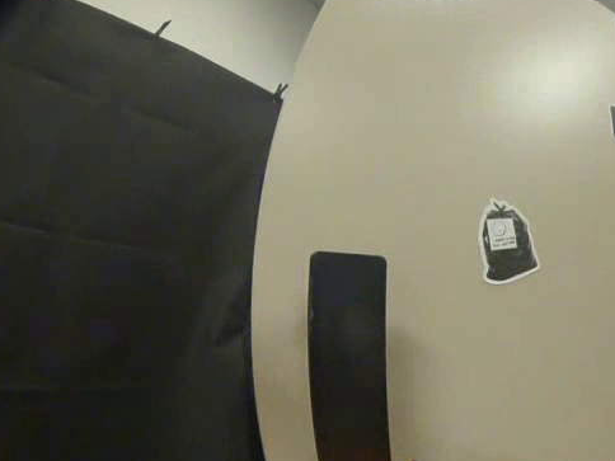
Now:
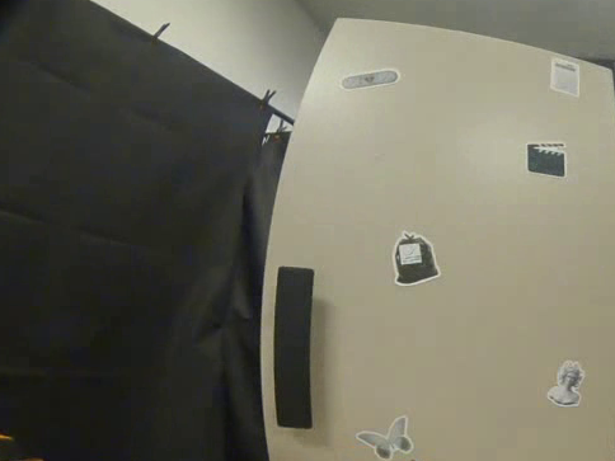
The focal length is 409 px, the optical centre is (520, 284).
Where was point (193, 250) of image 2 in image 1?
[208, 251]
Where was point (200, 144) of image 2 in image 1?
[210, 141]
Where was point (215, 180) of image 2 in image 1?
[228, 178]
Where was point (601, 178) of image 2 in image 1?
out of view
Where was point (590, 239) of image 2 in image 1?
out of view
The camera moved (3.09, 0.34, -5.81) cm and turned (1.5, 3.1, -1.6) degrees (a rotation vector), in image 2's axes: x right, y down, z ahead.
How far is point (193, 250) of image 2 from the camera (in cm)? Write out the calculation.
In image 1: (208, 251)
Lens distortion: too large to triangulate
Depth ≈ 107.2 cm
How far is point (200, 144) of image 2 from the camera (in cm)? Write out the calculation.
In image 1: (210, 141)
Lens distortion: too large to triangulate
Depth ≈ 110.4 cm
